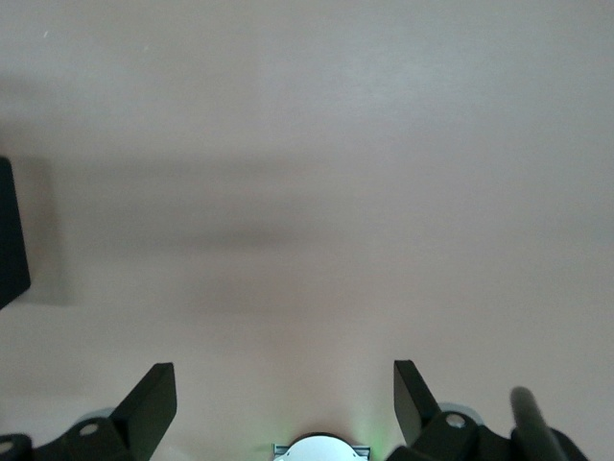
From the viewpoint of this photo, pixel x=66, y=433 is 103 millimeters away.
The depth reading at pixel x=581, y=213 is 562 millimeters.
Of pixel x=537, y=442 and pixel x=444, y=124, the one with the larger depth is pixel x=444, y=124.
